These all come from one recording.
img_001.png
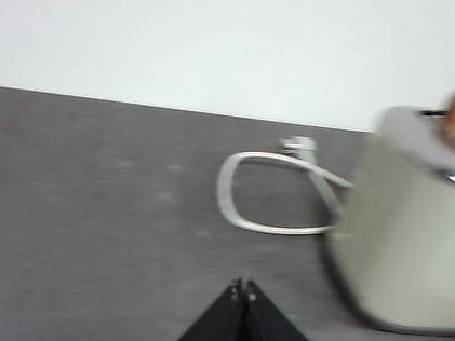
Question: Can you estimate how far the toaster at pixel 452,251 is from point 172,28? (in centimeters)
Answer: My estimate is 53.1 cm.

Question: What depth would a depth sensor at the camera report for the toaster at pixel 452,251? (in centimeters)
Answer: Roughly 40.1 cm from the viewpoint.

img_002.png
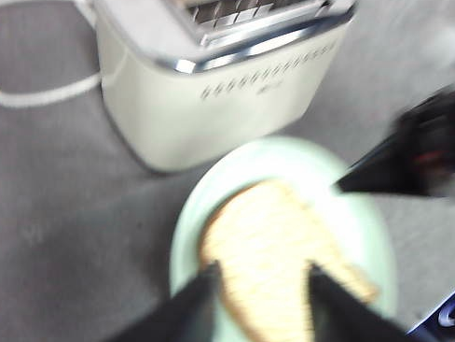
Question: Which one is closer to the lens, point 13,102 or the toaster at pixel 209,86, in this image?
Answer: The nearer one is the toaster at pixel 209,86.

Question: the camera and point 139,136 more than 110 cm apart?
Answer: No

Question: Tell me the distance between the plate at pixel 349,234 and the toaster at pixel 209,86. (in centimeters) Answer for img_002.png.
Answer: Looks like 22.5 cm.

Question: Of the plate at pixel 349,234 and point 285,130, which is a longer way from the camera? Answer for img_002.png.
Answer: Farther: point 285,130

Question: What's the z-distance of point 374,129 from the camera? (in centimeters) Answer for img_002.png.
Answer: I'd say 59.7 cm.

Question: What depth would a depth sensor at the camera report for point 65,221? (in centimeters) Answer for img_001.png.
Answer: The camera is 51.9 cm from point 65,221.

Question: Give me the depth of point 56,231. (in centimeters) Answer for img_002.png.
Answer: Its depth is about 44.6 cm.

